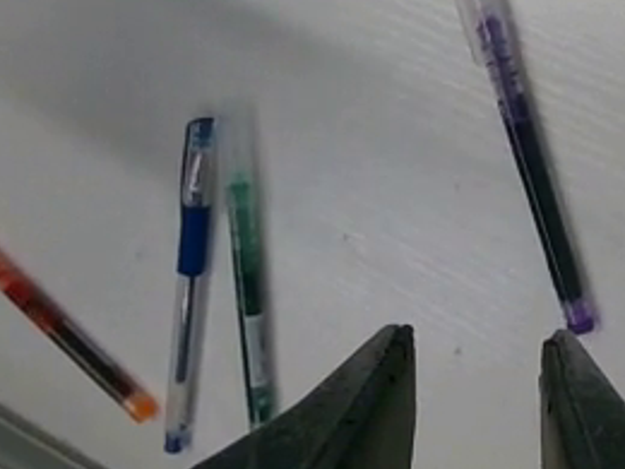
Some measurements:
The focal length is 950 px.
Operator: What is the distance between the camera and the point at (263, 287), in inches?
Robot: 15.3 in
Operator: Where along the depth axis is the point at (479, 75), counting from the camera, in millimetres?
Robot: 319 mm
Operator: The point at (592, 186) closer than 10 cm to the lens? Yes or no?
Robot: No
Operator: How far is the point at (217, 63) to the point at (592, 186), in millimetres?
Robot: 153 mm
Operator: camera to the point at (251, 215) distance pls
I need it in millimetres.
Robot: 381 mm
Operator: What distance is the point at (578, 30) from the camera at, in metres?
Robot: 0.296 m
